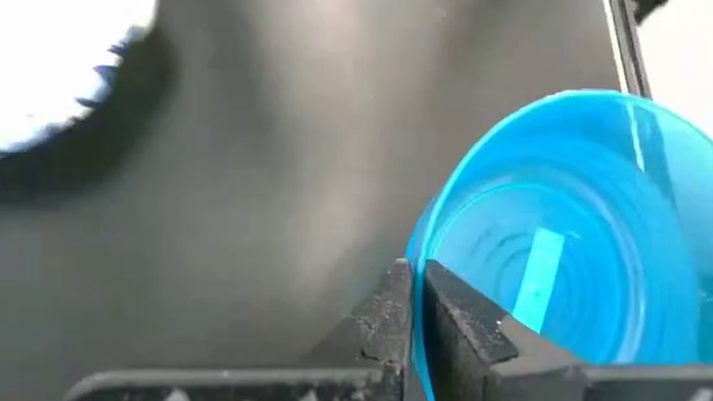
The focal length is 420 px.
Input: Give a pixel on the teal plastic bowl, and its distance along the optical axis in cm.
Output: [609, 225], 15.1 centimetres
Input: How far does the point at [610, 231] lie from the point of view of this shot?
Output: 15.1 centimetres
Input: between the point at [362, 7] and the point at [396, 331] which is further from camera
Output: the point at [362, 7]
